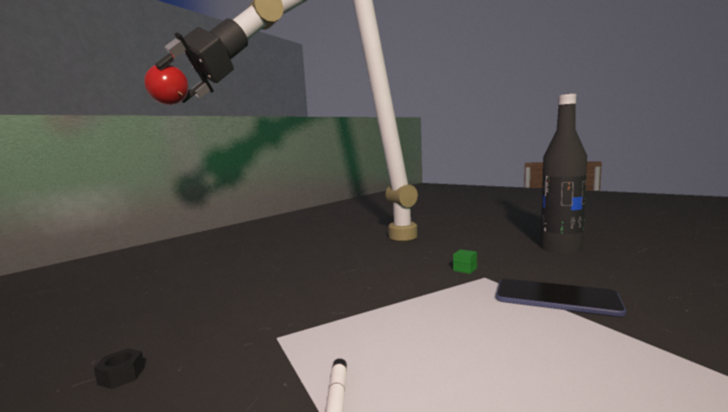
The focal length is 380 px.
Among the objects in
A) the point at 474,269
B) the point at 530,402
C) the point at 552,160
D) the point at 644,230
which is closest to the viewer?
the point at 530,402

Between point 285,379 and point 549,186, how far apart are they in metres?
0.595

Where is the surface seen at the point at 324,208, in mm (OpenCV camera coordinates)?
(-145, 8, 1359)

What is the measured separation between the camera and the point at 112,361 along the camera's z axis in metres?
0.413

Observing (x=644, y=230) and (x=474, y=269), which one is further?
(x=644, y=230)

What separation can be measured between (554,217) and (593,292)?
221 millimetres

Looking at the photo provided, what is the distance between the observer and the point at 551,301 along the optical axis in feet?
1.679

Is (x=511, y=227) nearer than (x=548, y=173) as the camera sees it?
No

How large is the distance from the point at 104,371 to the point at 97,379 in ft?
0.062

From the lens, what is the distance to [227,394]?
1.218ft

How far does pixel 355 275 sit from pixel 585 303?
1.161 ft

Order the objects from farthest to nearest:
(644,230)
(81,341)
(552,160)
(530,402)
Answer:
(644,230), (552,160), (81,341), (530,402)

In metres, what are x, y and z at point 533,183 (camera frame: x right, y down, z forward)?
(1.086, -0.146, 2.404)

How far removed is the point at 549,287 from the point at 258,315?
43.0cm

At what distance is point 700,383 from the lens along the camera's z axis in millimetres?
350

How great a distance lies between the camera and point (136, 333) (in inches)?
19.89

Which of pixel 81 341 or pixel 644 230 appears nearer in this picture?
pixel 81 341

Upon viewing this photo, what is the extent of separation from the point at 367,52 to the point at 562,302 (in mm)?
590

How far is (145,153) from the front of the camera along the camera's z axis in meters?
0.969

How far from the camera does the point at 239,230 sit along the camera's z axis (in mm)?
1080

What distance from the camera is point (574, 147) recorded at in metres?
0.697

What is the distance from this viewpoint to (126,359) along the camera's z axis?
0.421m

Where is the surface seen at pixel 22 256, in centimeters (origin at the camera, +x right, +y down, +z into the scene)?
(-73.4, 10.8, 80.7)
